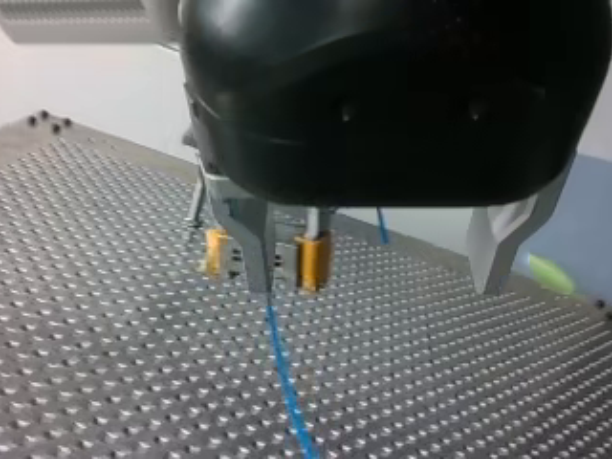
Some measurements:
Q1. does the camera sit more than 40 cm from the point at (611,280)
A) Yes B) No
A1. A

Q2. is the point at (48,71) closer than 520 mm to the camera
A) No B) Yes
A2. A

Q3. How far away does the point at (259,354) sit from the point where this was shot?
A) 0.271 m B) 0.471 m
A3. B

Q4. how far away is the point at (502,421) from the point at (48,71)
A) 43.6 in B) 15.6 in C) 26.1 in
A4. A

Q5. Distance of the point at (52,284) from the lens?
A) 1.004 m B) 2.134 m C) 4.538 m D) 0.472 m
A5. D

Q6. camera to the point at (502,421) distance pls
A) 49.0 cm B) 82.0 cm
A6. A

